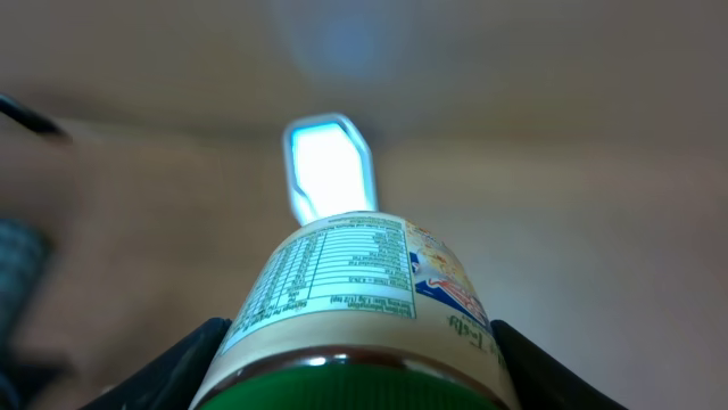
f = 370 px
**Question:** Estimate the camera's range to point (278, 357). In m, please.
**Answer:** approximately 0.064 meters

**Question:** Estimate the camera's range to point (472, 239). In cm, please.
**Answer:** approximately 44.1 centimeters

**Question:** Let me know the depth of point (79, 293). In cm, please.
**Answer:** approximately 54.1 centimeters

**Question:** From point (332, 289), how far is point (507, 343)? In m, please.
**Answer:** approximately 0.040 meters

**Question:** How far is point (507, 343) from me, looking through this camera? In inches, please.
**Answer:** approximately 3.1 inches

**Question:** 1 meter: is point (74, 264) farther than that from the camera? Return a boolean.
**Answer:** false

